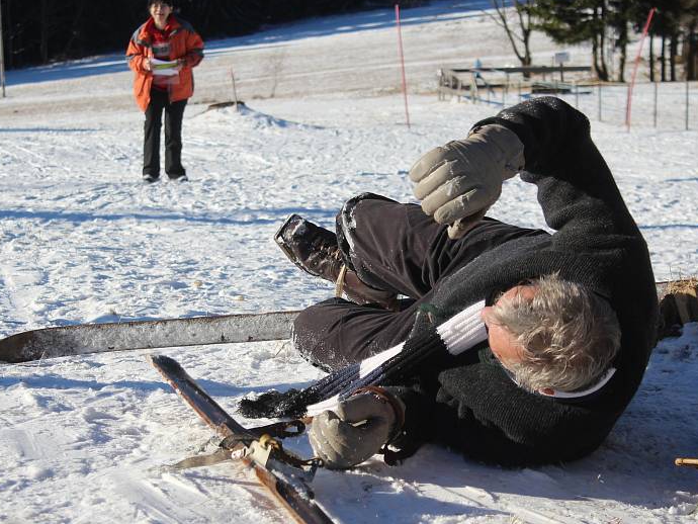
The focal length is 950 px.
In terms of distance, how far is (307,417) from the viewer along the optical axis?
8.98 feet

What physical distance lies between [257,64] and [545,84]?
11.2m

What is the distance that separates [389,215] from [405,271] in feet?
0.79

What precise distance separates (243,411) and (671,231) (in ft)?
14.8

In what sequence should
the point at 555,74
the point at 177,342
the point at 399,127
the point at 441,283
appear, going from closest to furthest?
the point at 441,283
the point at 177,342
the point at 399,127
the point at 555,74

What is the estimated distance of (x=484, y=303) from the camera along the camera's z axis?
98.0 inches

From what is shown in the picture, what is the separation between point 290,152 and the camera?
10864 millimetres

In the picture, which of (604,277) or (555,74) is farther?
(555,74)

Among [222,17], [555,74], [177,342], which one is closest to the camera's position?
[177,342]

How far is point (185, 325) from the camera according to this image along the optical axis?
12.2 feet

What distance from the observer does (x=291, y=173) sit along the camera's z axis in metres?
9.36

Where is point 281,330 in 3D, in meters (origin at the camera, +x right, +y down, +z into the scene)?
(-0.27, 0.27, 3.75)

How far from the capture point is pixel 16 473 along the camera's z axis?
2474 mm

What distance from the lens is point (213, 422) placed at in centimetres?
263

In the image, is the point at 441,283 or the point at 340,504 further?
the point at 441,283

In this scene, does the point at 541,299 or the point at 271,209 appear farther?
the point at 271,209

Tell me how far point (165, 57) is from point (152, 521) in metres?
7.04

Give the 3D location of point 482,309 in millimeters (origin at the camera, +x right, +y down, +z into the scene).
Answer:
(348, 123, 2472)

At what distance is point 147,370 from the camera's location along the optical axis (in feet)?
11.3

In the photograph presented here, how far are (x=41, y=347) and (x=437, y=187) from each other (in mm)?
1926

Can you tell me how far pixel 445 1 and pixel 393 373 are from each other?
44749 mm

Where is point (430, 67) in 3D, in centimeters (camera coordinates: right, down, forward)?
(248, -593, 2896)

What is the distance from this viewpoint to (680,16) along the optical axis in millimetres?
26662
